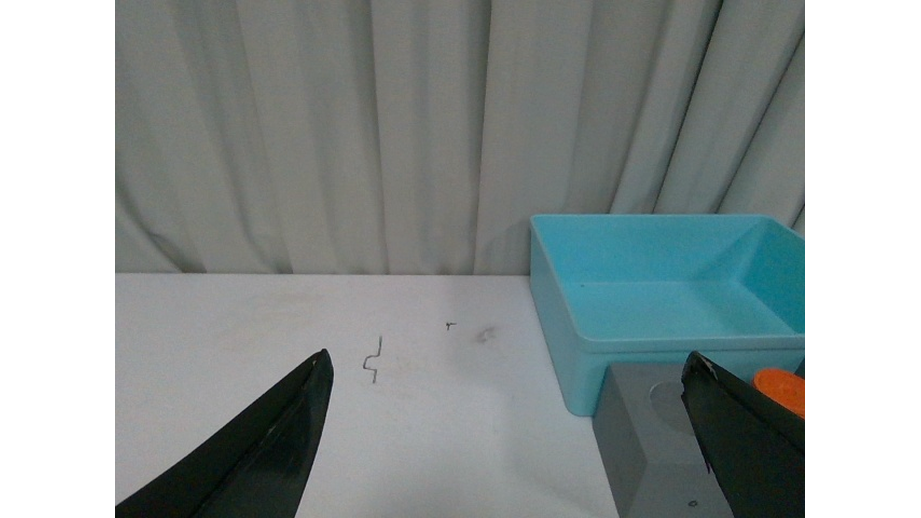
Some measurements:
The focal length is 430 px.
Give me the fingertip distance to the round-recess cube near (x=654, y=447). The round-recess cube near (x=654, y=447) is 23.7cm away.
